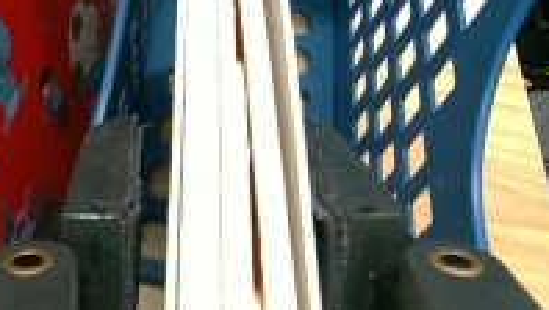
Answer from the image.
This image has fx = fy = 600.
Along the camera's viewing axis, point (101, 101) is 4 inches out.
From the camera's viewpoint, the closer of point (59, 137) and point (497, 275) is point (497, 275).
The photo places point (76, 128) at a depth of 7 inches.
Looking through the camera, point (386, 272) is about 3 inches away.
